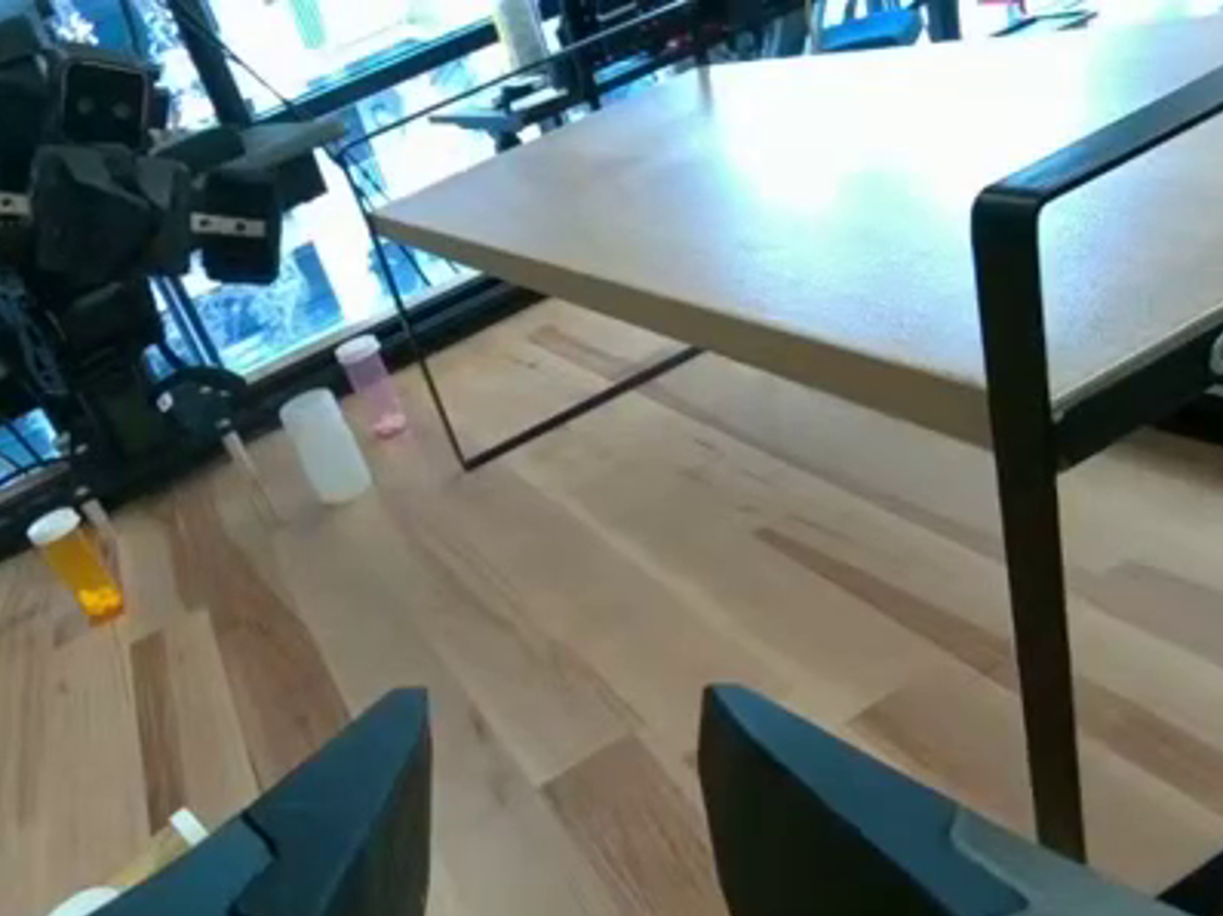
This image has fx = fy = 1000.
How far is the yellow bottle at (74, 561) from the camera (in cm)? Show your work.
Actual span ~ 6.6 cm
Edge pixels: (47, 514), (106, 618)
Apparent span = sqrt((106 - 47)**2 + (618 - 514)**2) = 120 px
Depth = focal length * actual span / apparent span = 1000 * 6.6 / 120 = 55.0 cm
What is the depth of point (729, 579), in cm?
38.6
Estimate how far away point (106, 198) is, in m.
0.510
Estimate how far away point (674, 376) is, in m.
0.559
